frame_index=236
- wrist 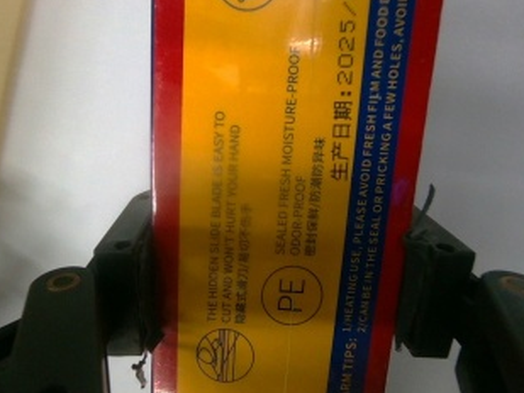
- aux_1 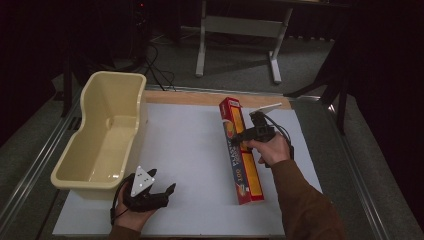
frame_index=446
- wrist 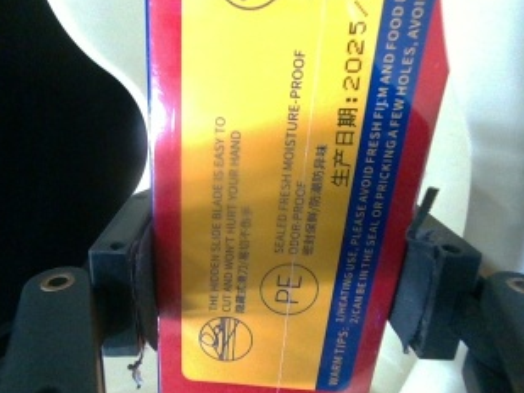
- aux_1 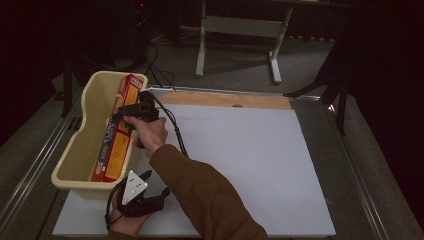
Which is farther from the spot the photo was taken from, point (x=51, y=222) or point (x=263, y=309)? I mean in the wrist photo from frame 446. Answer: Point (x=51, y=222) sits farther back.
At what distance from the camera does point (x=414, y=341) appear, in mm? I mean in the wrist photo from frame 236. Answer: The depth is 79 mm.
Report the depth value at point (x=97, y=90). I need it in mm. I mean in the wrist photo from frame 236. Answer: It's roughly 284 mm from the lens.
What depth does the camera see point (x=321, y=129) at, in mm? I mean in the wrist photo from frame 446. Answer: Its depth is about 75 mm.
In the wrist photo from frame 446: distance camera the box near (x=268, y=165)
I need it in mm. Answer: It's roughly 77 mm from the lens.
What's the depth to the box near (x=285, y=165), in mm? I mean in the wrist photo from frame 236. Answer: It's roughly 76 mm from the lens.
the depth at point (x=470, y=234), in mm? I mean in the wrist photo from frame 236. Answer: Close to 181 mm.
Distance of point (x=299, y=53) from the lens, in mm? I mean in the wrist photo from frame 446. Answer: It's about 71 mm away.
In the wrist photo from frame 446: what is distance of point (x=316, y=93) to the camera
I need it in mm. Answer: I'd estimate 73 mm.
